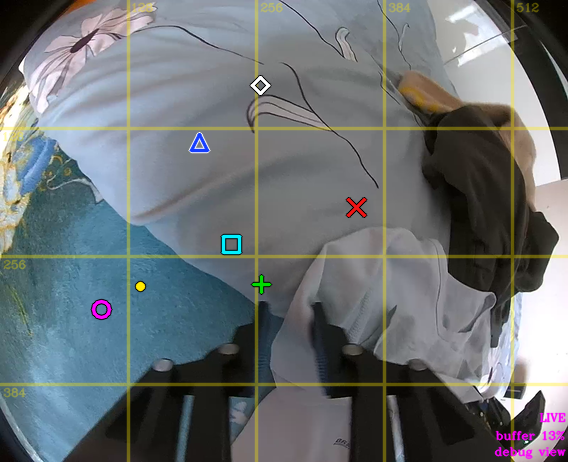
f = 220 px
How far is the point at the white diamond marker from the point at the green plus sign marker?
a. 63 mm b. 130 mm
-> b. 130 mm
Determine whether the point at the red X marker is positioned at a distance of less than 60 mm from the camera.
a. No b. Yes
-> a. No
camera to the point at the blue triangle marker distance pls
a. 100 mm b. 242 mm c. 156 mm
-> a. 100 mm
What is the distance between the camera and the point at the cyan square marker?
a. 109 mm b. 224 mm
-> a. 109 mm
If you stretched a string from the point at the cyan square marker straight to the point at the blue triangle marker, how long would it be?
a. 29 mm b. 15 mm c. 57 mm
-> c. 57 mm
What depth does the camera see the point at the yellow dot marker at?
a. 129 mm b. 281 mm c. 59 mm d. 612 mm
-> a. 129 mm
